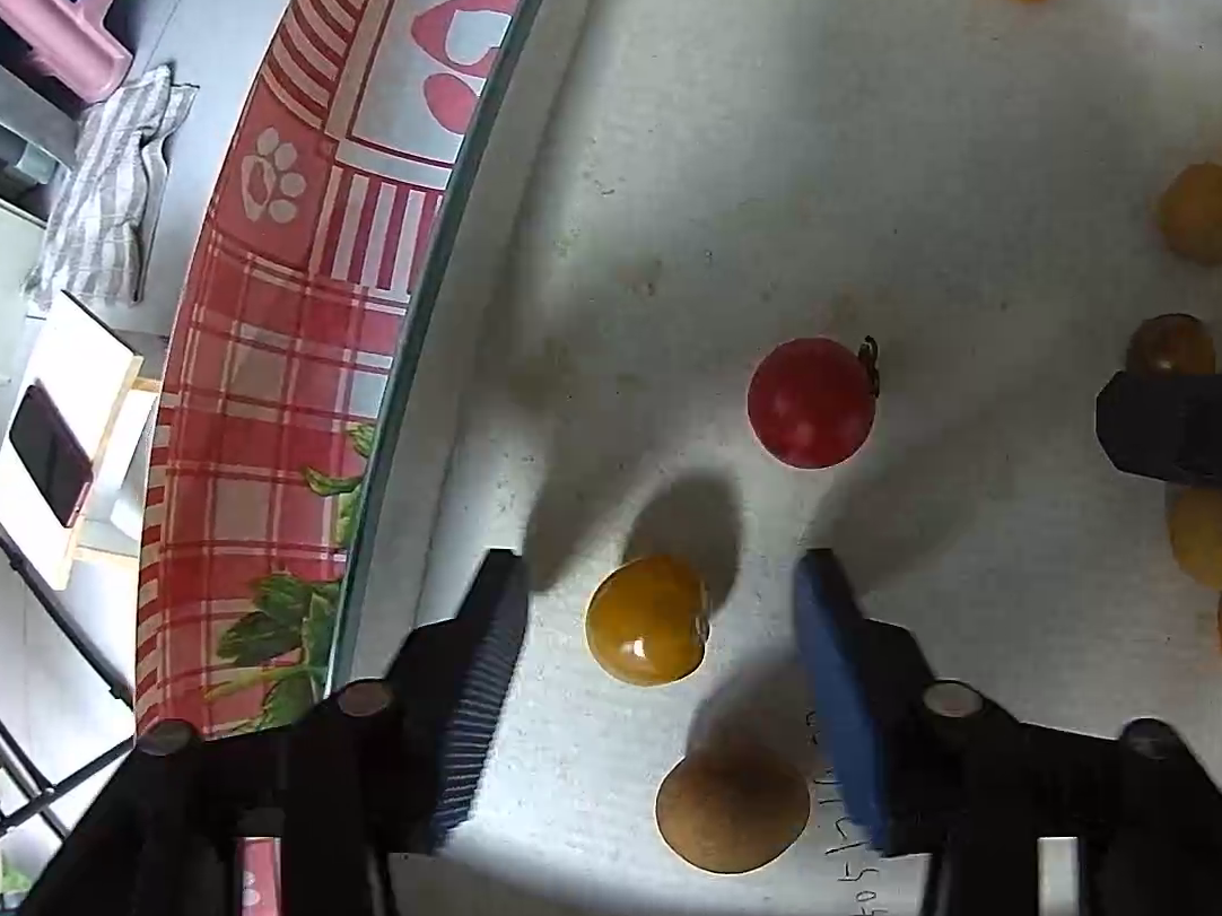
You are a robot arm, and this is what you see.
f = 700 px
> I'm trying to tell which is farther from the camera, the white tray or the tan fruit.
white tray
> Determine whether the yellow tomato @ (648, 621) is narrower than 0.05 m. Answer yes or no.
yes
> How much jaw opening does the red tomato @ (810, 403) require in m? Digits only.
0.023
